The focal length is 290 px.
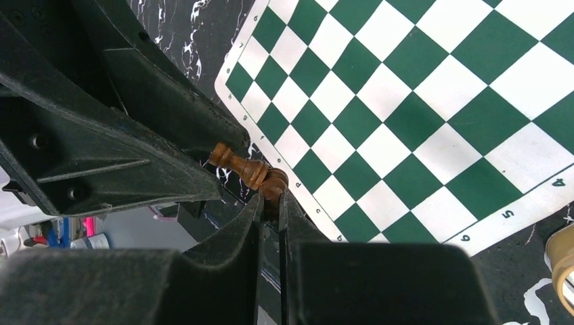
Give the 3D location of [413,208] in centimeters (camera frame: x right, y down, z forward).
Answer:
(11.1, 3.8, 25.8)

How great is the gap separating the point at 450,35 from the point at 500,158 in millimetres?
99

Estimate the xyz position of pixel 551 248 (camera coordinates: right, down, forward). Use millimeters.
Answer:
(175, 55, 193)

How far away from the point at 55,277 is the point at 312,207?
0.993ft

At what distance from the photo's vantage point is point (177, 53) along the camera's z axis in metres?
0.439

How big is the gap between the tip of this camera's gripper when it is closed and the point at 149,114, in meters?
0.087

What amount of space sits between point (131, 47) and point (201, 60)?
10.93 inches

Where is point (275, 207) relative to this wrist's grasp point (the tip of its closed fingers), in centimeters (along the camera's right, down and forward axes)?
(0.2, 0.3, -0.1)

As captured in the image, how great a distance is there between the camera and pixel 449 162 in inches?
9.23

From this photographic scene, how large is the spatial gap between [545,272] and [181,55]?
0.475 m

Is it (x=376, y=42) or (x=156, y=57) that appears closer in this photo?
(x=156, y=57)

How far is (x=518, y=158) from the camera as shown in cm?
20.7

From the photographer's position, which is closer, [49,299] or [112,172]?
[49,299]

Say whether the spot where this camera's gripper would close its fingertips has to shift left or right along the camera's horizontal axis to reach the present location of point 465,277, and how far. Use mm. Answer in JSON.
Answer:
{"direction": "right", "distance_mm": 27}

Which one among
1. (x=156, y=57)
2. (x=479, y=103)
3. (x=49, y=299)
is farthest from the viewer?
(x=479, y=103)

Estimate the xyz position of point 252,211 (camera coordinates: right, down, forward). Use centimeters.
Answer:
(-1.3, 1.8, 11.4)

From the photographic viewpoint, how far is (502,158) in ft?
0.697

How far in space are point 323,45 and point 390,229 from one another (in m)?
0.188

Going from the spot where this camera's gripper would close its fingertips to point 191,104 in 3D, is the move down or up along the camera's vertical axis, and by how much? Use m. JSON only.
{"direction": "up", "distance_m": 0.050}

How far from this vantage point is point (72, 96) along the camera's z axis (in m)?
0.115

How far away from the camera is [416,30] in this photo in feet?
0.769

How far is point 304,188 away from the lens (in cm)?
33.0

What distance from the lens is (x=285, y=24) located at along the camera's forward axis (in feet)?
1.020

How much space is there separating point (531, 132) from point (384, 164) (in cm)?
10.7

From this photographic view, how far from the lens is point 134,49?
14.7cm

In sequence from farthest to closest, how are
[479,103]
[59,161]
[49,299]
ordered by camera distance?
[479,103], [59,161], [49,299]
